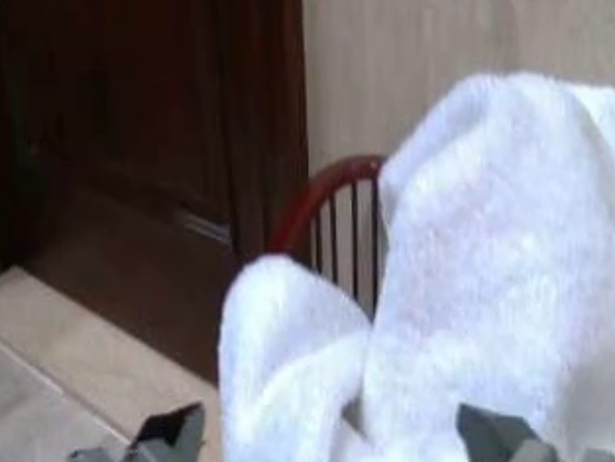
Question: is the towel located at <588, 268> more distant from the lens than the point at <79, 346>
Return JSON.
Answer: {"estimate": false}

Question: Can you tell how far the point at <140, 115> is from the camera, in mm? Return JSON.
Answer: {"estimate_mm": 803}

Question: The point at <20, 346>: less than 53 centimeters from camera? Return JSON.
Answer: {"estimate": false}

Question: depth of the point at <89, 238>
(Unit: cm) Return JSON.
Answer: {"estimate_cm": 95.7}

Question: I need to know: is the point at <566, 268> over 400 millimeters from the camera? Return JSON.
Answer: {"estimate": false}

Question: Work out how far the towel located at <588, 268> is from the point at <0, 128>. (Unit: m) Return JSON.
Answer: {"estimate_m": 1.005}

